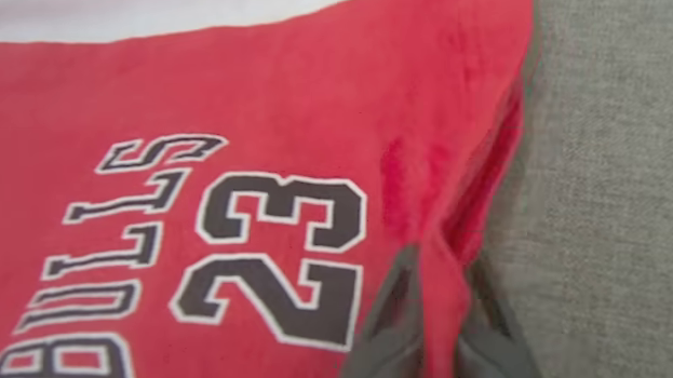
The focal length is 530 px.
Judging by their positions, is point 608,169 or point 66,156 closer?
point 608,169

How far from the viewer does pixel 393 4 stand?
0.163m

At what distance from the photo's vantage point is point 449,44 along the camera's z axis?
0.147m

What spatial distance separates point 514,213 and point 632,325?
0.034m

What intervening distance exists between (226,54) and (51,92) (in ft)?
0.198

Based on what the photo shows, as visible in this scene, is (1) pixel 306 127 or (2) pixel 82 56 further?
(2) pixel 82 56

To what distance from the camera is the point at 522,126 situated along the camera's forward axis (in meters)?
0.118

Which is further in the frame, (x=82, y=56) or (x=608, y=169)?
(x=82, y=56)

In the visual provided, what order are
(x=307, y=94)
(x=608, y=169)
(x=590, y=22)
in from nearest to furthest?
1. (x=608, y=169)
2. (x=590, y=22)
3. (x=307, y=94)

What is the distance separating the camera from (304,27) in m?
0.174

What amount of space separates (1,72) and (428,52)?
0.149m

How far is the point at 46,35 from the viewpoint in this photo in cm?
21.4

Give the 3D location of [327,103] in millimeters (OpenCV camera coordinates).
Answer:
(-2, -23, 149)

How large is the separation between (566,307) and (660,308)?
0.018m

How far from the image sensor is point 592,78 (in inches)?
4.74

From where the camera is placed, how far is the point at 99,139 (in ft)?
0.569

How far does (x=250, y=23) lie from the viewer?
0.185m

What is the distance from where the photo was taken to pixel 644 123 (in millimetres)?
108

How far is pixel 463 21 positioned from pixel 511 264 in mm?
77

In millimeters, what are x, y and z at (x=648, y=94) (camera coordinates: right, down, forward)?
(71, -23, 112)

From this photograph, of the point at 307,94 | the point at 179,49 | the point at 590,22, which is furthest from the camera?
the point at 179,49

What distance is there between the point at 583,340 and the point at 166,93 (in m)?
0.140

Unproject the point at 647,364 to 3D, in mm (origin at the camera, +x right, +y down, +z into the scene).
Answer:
(56, 32, 84)
